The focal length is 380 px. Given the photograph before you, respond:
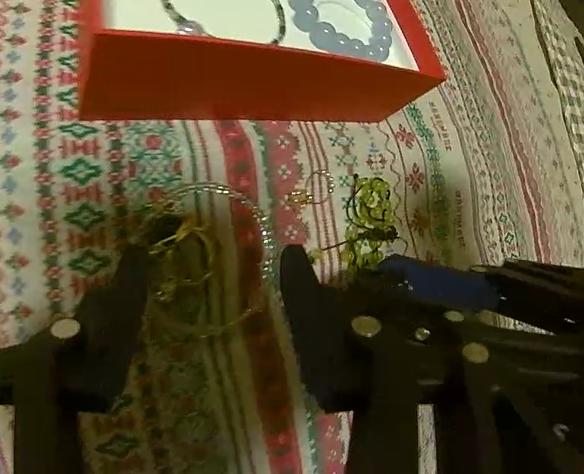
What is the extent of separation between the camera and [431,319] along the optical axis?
133 mm

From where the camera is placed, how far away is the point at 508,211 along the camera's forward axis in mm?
304

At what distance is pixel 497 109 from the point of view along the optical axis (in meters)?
0.334

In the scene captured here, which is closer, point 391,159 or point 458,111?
point 391,159

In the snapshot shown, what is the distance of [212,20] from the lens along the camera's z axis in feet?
0.433

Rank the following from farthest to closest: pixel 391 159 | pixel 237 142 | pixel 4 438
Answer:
1. pixel 391 159
2. pixel 237 142
3. pixel 4 438

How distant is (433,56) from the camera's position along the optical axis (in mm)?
189

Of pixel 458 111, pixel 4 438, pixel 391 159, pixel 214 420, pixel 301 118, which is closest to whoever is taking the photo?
pixel 4 438

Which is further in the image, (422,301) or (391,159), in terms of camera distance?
(391,159)

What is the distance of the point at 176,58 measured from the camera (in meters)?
0.108

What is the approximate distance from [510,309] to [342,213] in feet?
0.329

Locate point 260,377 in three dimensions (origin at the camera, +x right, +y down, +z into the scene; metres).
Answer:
(-0.011, 0.061, 0.159)

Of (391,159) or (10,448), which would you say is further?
(391,159)

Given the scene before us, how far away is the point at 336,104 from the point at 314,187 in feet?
0.140

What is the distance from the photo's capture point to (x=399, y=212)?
226 millimetres

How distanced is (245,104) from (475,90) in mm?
264

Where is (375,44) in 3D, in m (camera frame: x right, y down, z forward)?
(0.049, -0.100, 0.185)

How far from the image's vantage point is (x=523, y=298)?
15.1 centimetres

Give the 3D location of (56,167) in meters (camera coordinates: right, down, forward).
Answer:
(-0.087, -0.024, 0.121)

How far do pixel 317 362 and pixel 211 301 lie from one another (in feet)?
0.274

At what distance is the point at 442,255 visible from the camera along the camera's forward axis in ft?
0.801

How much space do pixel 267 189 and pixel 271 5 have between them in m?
0.085

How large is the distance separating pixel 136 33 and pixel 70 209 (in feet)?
0.231
